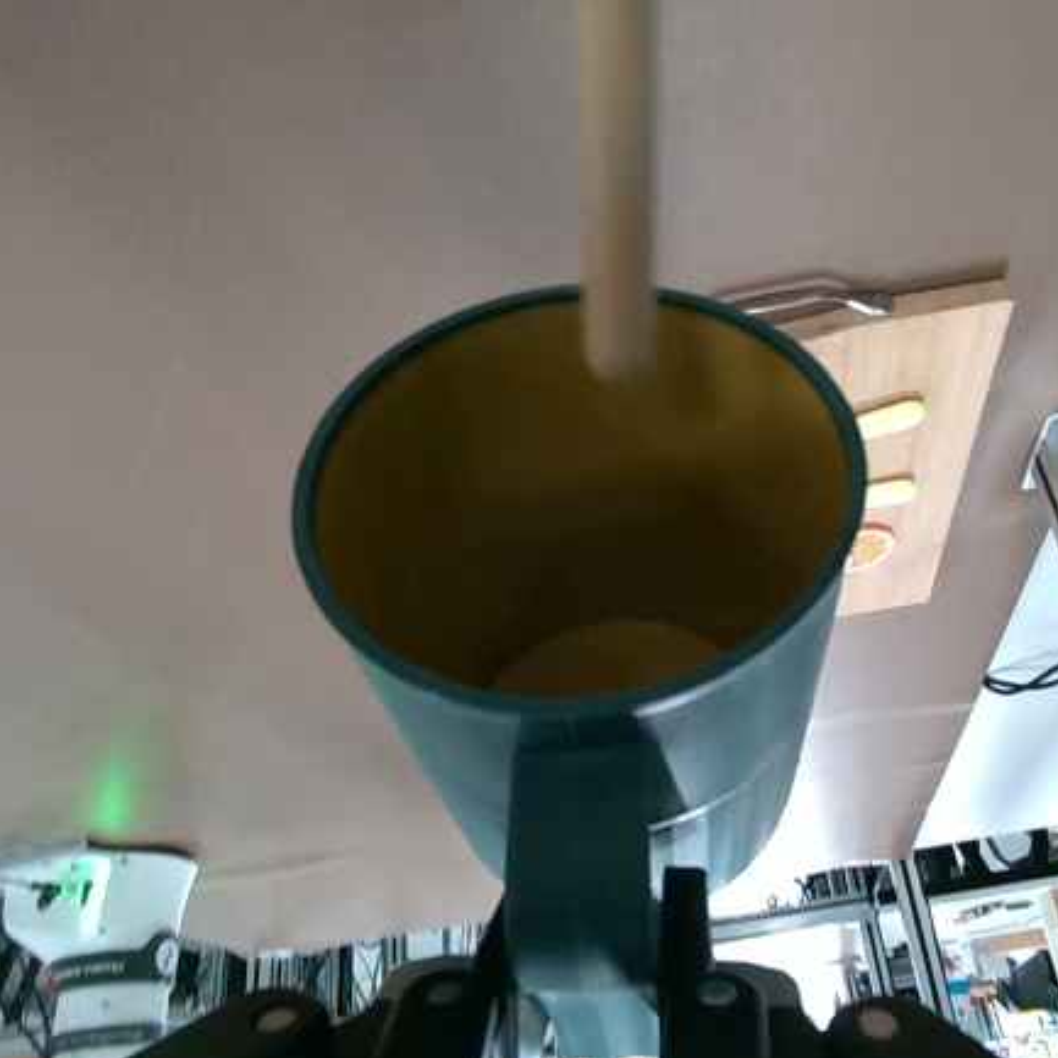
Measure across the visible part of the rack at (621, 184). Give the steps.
True span ≈ 3.0 cm
Edge pixels: (582, 189), (653, 189)
Apparent span = 653 − 582 = 71 px
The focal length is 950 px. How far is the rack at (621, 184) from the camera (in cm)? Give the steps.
Depth = focal length × true span / apparent span = 950 × 3.0 / 71 = 40.1 cm
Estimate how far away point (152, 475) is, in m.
0.526
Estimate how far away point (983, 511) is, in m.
0.679
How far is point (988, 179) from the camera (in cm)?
42.8
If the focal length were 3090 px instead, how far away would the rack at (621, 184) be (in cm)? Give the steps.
Depth = focal length × true span / apparent span = 3090 × 3.0 / 71 = 130.6 cm
